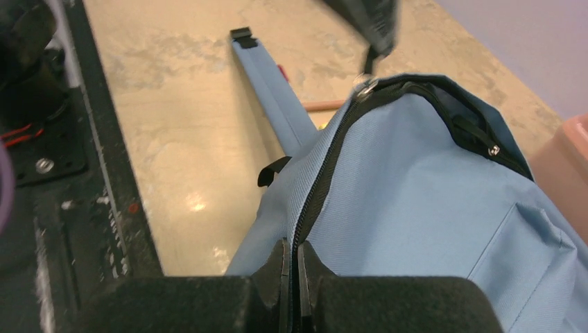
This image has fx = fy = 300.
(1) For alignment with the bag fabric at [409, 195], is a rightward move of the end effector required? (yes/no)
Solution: Yes
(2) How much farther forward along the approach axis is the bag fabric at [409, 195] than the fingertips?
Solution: Roughly 0.094 m
